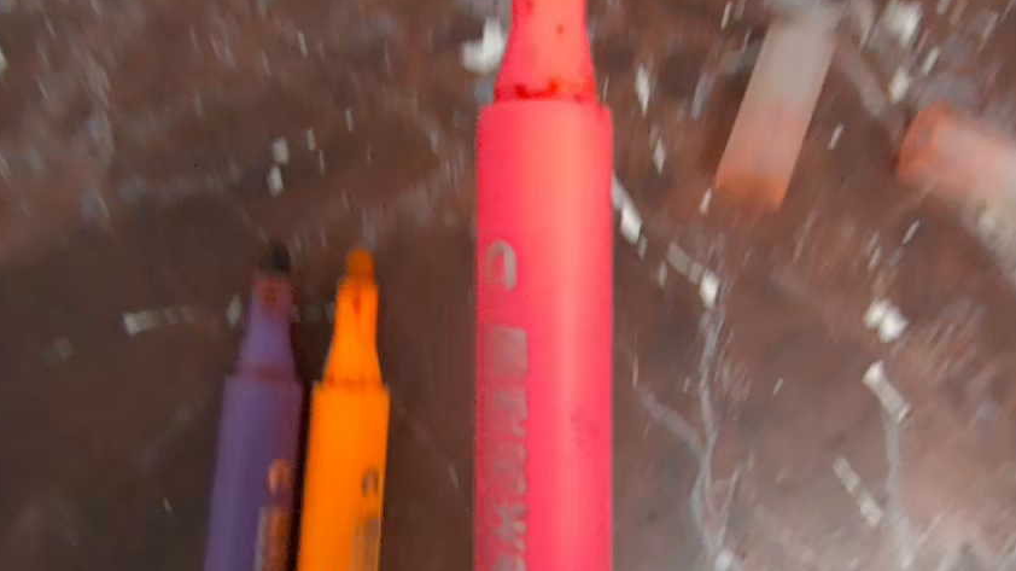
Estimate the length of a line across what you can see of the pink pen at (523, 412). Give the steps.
Actual size ≈ 1.4 cm
Endpoints: (475, 413), (612, 412)
Size in pixels = √((612 − 475)² + (413 − 412)²) = 137 px
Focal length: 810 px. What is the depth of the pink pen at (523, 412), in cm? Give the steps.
Distance = focal length × actual size ÷ size in pixels = 810 × 1.4 ÷ 137 = 8.3 cm
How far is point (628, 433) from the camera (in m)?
0.175
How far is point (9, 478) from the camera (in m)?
0.162
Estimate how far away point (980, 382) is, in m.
0.183
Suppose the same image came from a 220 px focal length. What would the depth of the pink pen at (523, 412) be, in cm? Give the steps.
Distance = focal length × actual size ÷ size in pixels = 220 × 1.4 ÷ 137 = 2.2 cm
